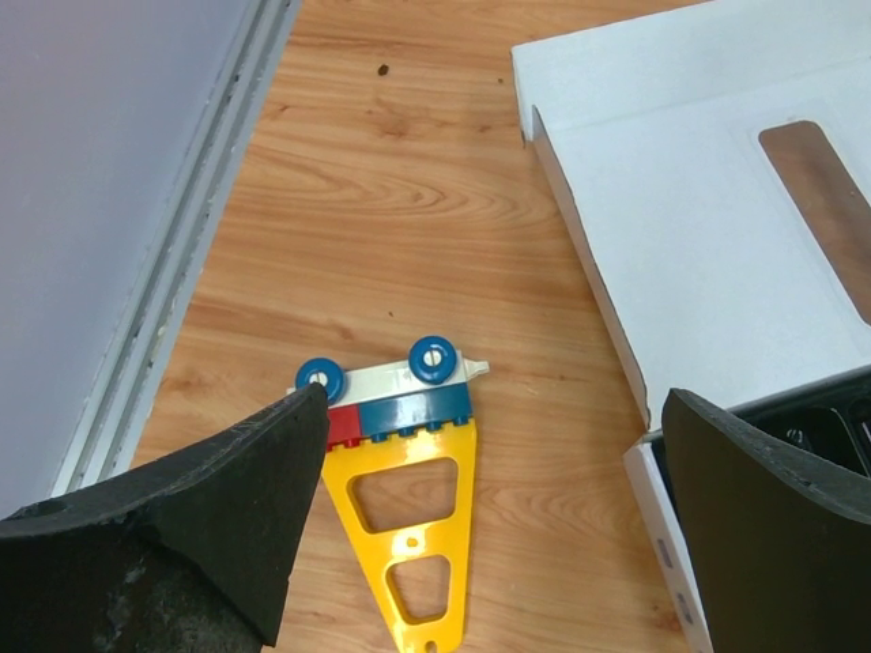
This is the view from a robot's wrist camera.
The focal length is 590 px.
[request] Please estimate the fingertips' distance from the box lid near (656, 94). Answer in mm.
[reply] 319 millimetres
